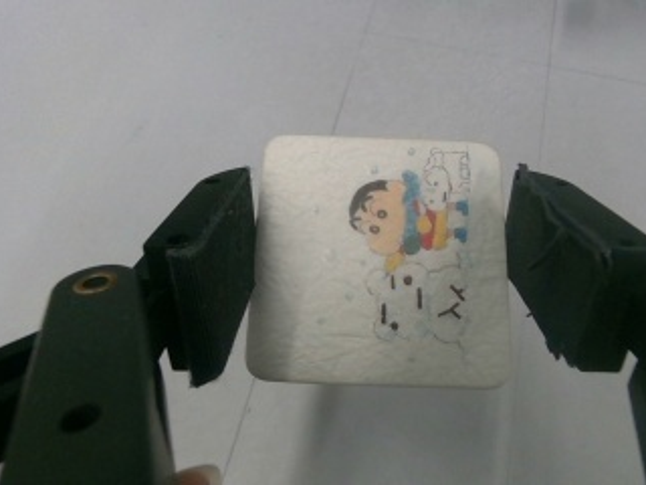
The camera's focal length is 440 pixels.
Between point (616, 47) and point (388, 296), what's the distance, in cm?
Roughly 21.0cm in a straight line.
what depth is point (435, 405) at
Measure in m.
Its depth is about 0.152m.
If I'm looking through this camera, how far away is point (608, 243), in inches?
2.5in.
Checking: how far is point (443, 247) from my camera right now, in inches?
I'd estimate 3.5in.
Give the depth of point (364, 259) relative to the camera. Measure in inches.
Depth: 3.5in.
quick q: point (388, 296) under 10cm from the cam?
Yes.
